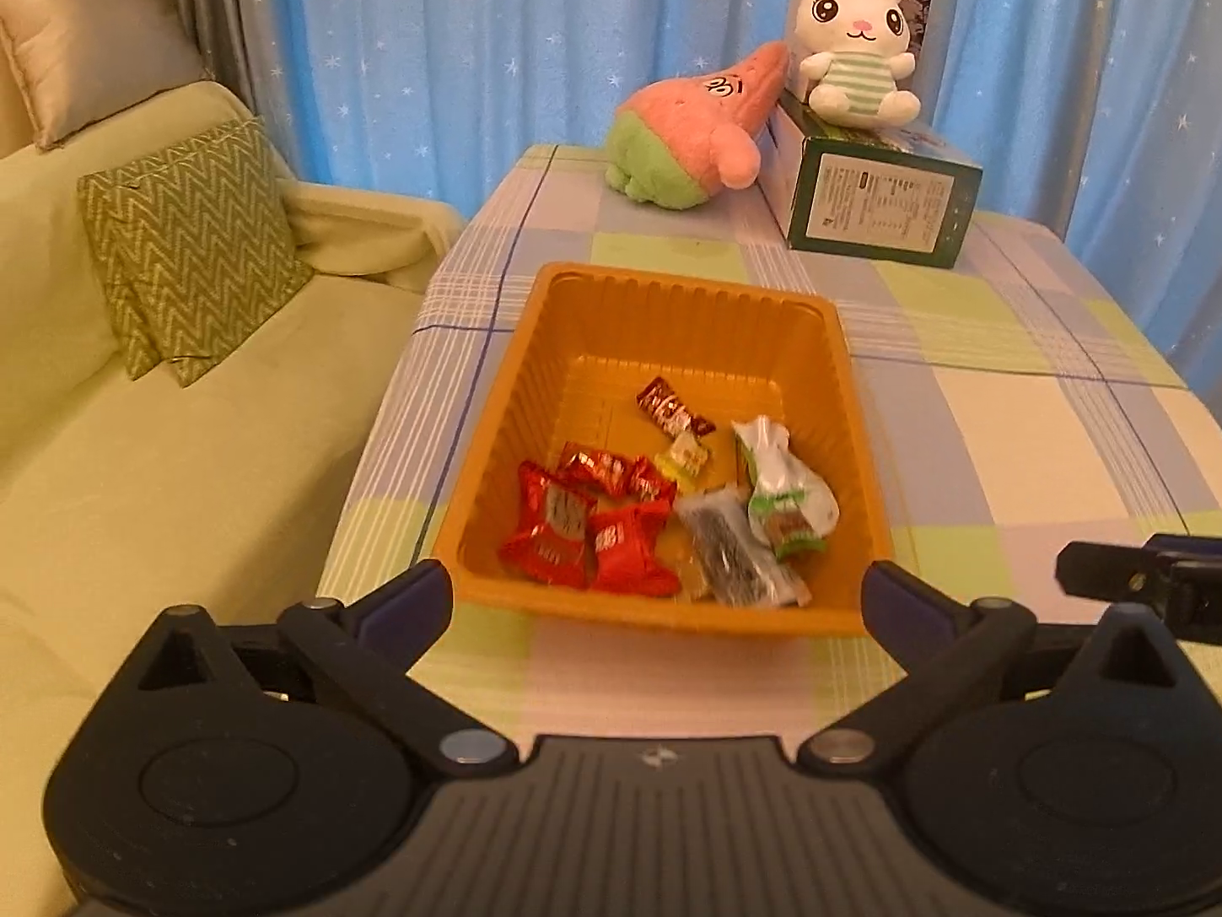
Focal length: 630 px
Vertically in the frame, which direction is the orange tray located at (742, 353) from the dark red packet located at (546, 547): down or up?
up
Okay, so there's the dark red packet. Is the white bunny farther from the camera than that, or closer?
farther
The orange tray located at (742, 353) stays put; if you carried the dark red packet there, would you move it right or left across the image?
right
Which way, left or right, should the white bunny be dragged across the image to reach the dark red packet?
left
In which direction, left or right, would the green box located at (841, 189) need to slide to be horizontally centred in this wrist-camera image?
left
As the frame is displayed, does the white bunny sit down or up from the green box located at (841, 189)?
up
